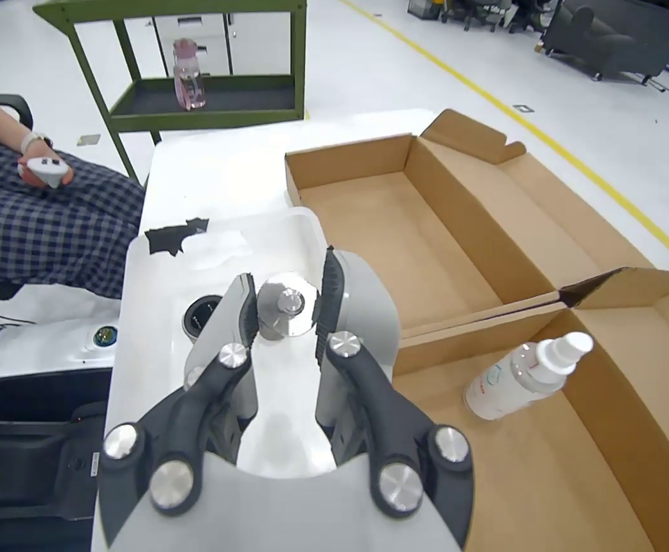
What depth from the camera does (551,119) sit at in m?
2.061

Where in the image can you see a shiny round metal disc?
(279, 321)

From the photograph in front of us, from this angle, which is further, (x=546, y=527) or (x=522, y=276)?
(x=522, y=276)

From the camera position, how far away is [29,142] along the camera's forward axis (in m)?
0.537

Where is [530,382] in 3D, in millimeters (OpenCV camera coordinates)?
(138, 76, 226)

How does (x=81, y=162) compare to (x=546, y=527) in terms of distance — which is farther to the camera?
(x=81, y=162)

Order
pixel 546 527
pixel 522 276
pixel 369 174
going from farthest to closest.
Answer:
1. pixel 369 174
2. pixel 522 276
3. pixel 546 527

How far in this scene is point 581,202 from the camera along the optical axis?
504mm

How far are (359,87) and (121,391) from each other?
8.121ft

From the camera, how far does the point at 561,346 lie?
8.12 inches

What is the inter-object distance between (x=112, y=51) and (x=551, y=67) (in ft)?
12.916

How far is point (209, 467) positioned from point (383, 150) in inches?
19.67

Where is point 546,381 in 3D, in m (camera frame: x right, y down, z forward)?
(0.146, 0.073, 0.220)

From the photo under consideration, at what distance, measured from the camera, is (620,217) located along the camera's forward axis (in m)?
1.482

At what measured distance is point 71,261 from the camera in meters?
0.539

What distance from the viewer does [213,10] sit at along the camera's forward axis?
2.394 ft

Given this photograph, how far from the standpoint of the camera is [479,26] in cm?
345.9

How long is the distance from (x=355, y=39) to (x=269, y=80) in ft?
7.680
